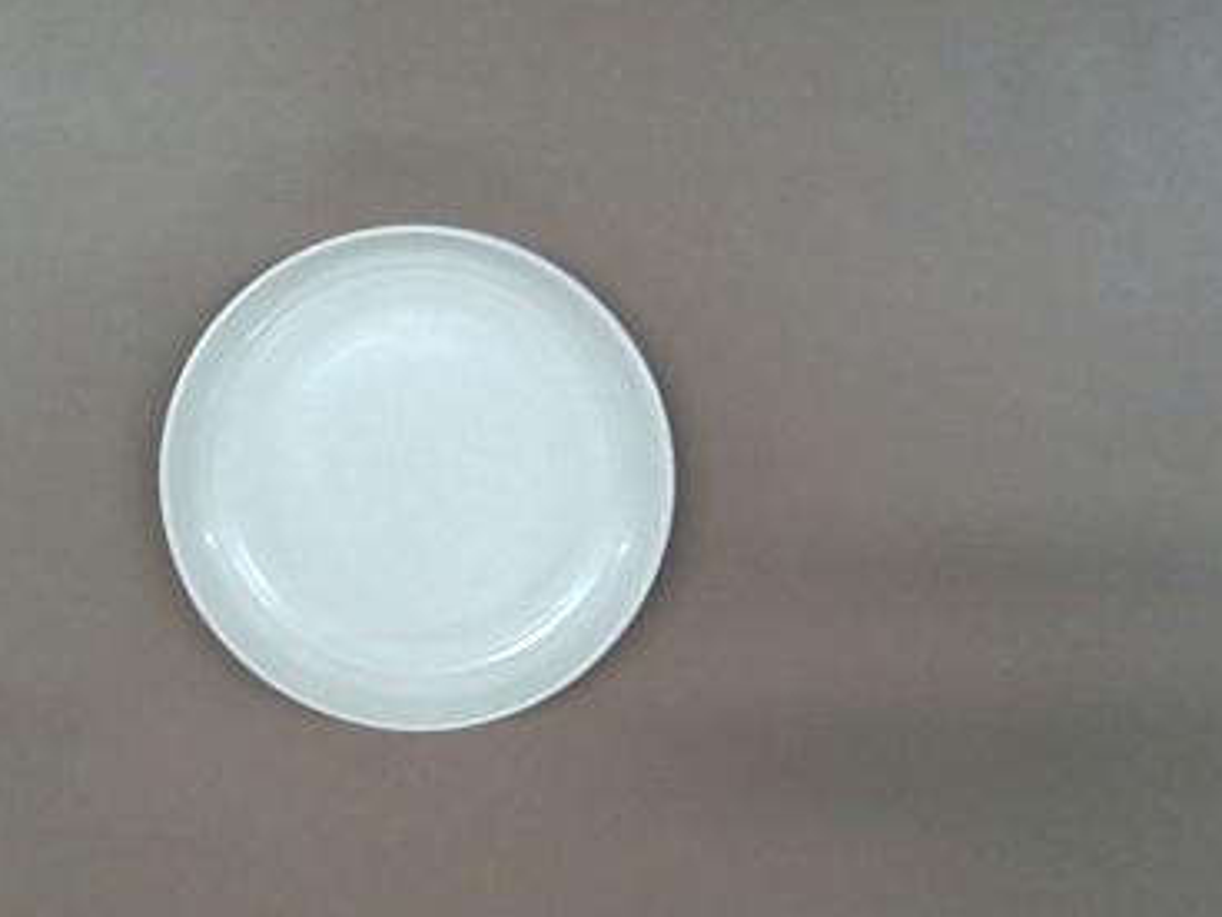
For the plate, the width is 19.8 cm.
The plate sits 51.6 cm from the camera.
